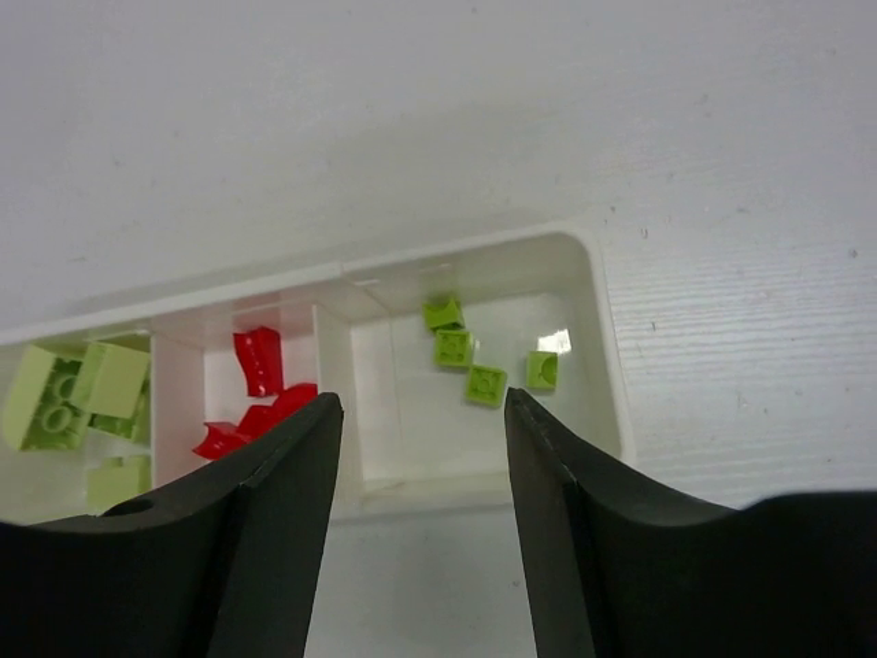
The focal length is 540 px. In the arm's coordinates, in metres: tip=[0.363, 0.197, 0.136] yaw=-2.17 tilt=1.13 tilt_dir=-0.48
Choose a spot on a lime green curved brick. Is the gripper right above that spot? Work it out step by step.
Lime green curved brick: pixel (540, 362)
Where the gripper would land: (491, 428)
Gap right in the picture ≈ 0.026 m
Gap up in the picture ≈ 0.026 m
Picture right, in the arm's axes = (cos(yaw), sin(yaw)) = (cos(-2.17), sin(-2.17)) = (-0.564, -0.826)
Picture up, in the arm's axes = (-sin(yaw), cos(yaw)) = (0.826, -0.564)
Move = gap right * picture right + gap up * picture up = 0.026 * (-0.564, -0.826) + 0.026 * (0.826, -0.564) = (0.007, -0.036) m
Target = tip + move = (0.363, 0.197) + (0.007, -0.036) = (0.370, 0.161) m
Distance to move = sqrt(0.007^2 + (-0.036)^2) = 0.037 m
Lined up (within 0.02 m)? 0.037 >= 0.02, so no
